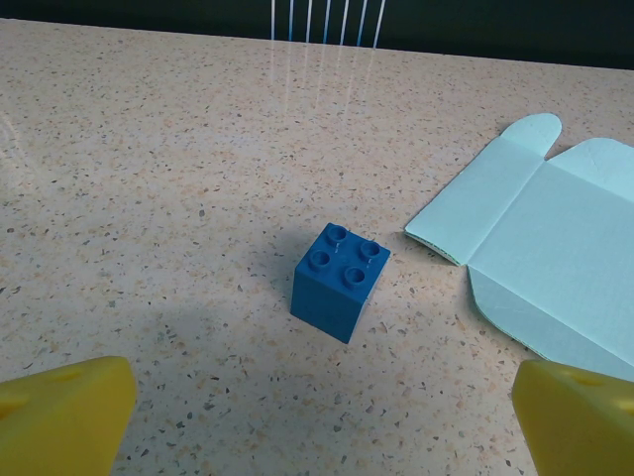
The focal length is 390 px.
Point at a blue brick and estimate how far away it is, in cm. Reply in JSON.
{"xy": [339, 281], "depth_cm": 15.9}
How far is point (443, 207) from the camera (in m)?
0.249
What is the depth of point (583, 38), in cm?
43.2
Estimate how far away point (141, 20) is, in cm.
38.9
